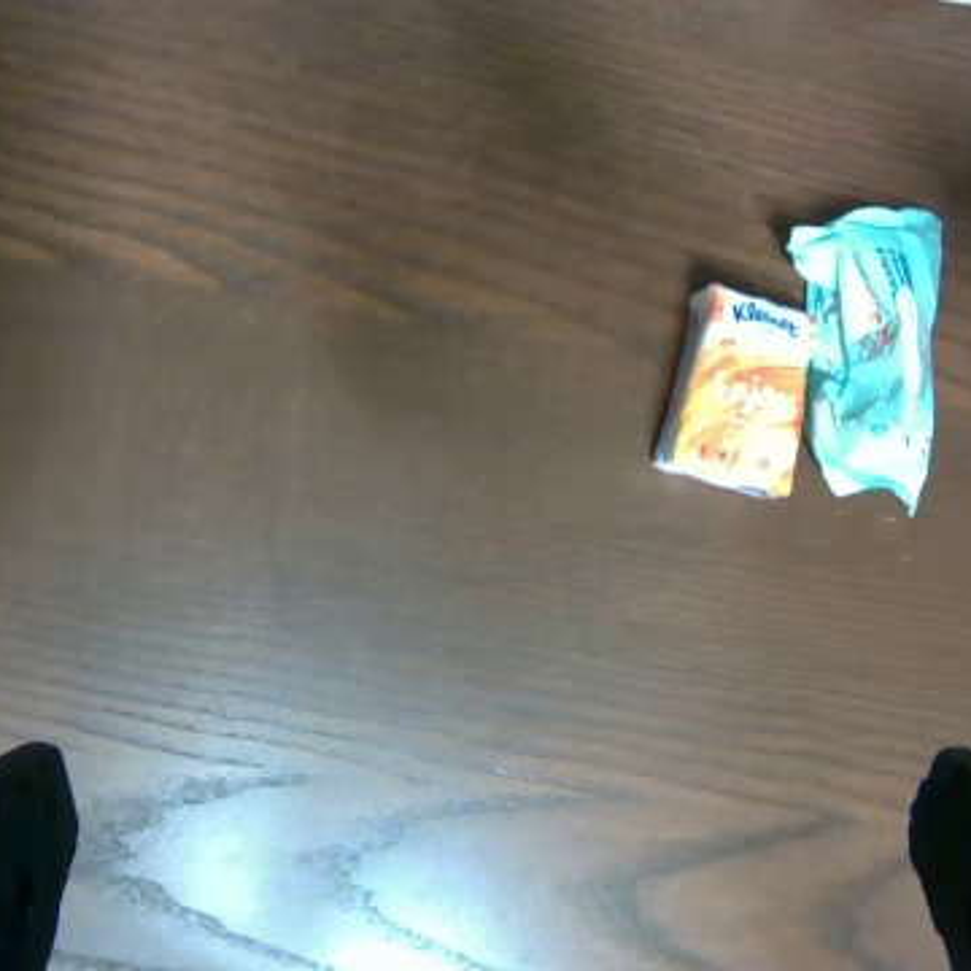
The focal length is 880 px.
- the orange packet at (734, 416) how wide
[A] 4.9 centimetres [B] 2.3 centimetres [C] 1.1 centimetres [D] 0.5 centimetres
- [A] 4.9 centimetres
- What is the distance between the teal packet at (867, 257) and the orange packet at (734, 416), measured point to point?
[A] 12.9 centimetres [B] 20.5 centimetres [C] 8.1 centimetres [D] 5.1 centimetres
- [C] 8.1 centimetres
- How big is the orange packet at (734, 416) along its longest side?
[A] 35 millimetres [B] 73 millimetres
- [B] 73 millimetres
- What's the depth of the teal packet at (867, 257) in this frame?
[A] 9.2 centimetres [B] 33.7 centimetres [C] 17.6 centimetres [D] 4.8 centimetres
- [B] 33.7 centimetres
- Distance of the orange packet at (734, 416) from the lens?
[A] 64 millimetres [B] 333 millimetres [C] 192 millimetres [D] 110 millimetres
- [B] 333 millimetres
